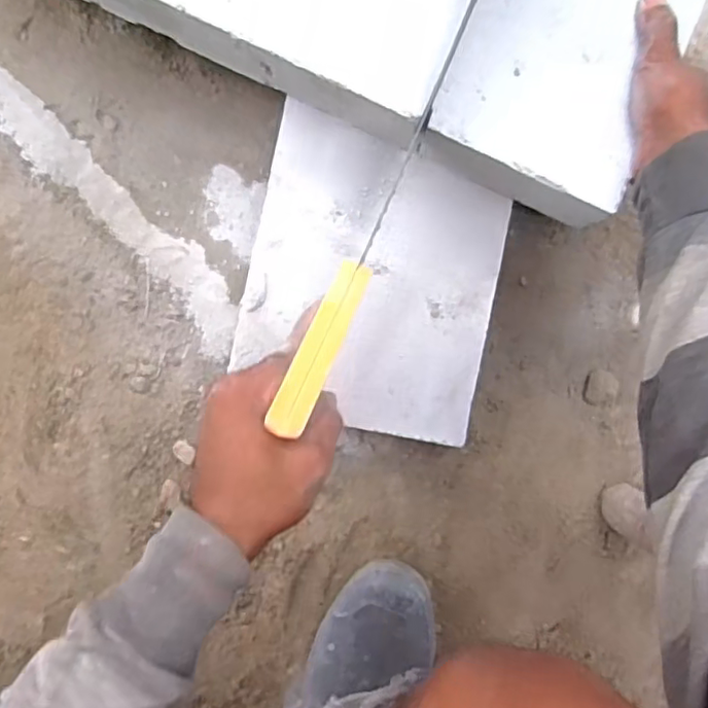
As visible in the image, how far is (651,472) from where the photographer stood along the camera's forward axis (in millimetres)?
310

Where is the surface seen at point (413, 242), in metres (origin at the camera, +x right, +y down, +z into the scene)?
(0.049, -0.091, 0.491)

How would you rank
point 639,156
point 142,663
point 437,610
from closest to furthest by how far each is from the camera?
point 142,663
point 639,156
point 437,610

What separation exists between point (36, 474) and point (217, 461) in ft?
1.013

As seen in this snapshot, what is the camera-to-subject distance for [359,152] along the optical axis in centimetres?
48.5

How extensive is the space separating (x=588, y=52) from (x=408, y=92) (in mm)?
131

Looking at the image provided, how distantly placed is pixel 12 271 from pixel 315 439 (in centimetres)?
38.4

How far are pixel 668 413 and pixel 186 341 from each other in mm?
417

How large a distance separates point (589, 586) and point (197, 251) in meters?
0.472

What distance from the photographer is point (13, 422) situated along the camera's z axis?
1.855 ft

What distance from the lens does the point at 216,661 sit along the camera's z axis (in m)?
0.557

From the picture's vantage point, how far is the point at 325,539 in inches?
22.11

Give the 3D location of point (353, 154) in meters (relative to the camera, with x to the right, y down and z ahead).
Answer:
(0.000, -0.160, 0.485)

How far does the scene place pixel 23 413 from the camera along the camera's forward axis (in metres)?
0.565

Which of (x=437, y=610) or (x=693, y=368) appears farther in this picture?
(x=437, y=610)

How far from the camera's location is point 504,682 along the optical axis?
197 mm

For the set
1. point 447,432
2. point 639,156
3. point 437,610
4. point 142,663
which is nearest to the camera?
point 142,663

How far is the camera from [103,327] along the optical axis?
57.3 centimetres

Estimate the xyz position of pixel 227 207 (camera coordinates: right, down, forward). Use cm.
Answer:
(-11.5, -13.6, 56.9)

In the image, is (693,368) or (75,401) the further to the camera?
(75,401)

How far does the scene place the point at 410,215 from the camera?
489 millimetres

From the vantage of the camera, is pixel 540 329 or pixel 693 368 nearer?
pixel 693 368

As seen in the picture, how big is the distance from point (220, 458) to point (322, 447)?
0.055 meters
